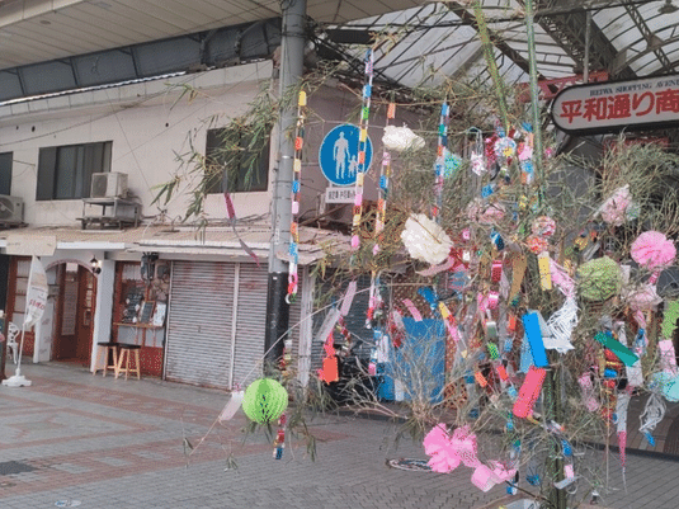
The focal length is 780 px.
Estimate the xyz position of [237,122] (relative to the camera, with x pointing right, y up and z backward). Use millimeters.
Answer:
(-527, 687, -4093)

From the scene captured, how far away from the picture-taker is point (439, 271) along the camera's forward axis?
339cm

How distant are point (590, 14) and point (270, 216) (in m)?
5.60

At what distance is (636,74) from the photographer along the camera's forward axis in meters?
15.5

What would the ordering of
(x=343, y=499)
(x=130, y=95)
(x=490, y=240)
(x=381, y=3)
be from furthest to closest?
(x=130, y=95)
(x=381, y=3)
(x=343, y=499)
(x=490, y=240)

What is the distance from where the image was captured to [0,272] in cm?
1834

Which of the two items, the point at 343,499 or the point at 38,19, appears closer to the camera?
the point at 343,499

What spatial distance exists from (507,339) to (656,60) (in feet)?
42.8

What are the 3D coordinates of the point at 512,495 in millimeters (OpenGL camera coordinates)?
(910, -1270, -4092)

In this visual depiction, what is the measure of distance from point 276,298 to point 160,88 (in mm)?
5621

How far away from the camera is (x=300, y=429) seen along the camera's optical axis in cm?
408

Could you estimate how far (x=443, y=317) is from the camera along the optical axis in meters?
3.58

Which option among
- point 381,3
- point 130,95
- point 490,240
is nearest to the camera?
point 490,240

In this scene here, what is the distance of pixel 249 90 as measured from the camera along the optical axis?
13.4 meters

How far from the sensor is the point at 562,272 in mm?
3189

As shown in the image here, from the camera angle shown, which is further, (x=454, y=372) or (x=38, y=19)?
(x=38, y=19)

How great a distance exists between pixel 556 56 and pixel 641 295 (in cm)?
1199

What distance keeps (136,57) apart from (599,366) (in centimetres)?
1336

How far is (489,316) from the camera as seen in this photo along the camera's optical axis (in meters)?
3.36

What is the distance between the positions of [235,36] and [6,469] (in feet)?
27.9

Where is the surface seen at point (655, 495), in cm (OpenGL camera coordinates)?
(320, -244, -783)

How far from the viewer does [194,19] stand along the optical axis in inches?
524

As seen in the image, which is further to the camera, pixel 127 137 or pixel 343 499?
pixel 127 137
